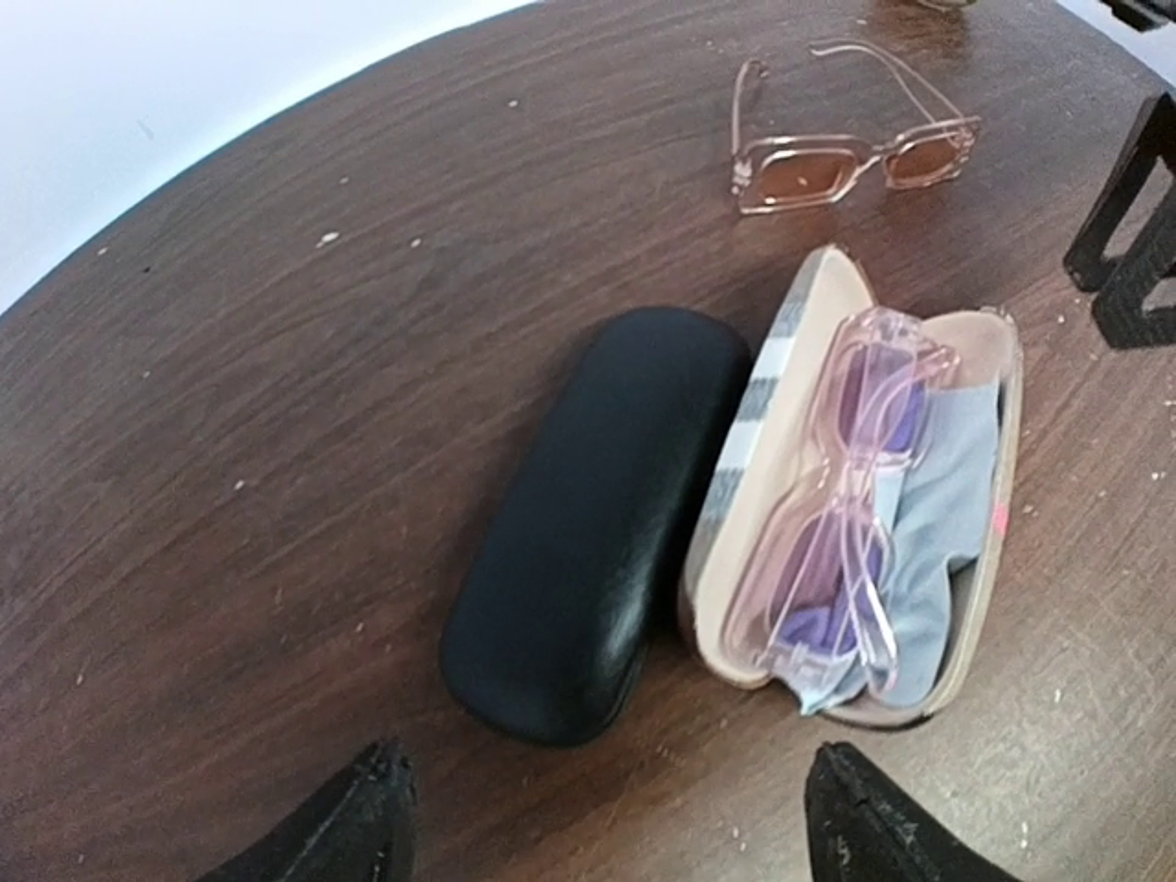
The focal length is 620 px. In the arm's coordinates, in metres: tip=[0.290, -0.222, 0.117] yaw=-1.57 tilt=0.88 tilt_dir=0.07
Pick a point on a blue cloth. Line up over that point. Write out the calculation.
Blue cloth: at (938, 504)
Spot straight below the gripper: (633, 760)
Offset right in the picture ~ 0.103 m
Offset up in the picture ~ 0.076 m
Picture right, in the arm's axes = (cos(yaw), sin(yaw)) = (cos(-1.57), sin(-1.57)) = (0.001, -1.000)
Picture up, in the arm's axes = (-sin(yaw), cos(yaw)) = (1.000, 0.001)
Move = offset right * picture right + offset up * picture up = 0.103 * (0.001, -1.000) + 0.076 * (1.000, 0.001) = (0.076, -0.103) m
New position = tip + move = (0.290, -0.222) + (0.076, -0.103) = (0.366, -0.325) m
Distance to move = sqrt(0.076**2 + (-0.103)**2) = 0.128 m
Lined up to begin with (within 0.02 m)? 0.128 >= 0.02, so no
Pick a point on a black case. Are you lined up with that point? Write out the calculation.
Black case: at (590, 531)
Spot straight below the gripper: (633, 760)
Offset right in the picture ~ -0.012 m
Offset up in the picture ~ 0.069 m
Picture right, in the arm's axes = (cos(yaw), sin(yaw)) = (cos(-1.57), sin(-1.57)) = (0.001, -1.000)
Picture up, in the arm's axes = (-sin(yaw), cos(yaw)) = (1.000, 0.001)
Move = offset right * picture right + offset up * picture up = -0.012 * (0.001, -1.000) + 0.069 * (1.000, 0.001) = (0.069, 0.012) m
New position = tip + move = (0.290, -0.222) + (0.069, 0.012) = (0.359, -0.210) m
Distance to move = sqrt(0.069**2 + 0.012**2) = 0.070 m
Lined up (within 0.02 m)? 0.070 >= 0.02, so no
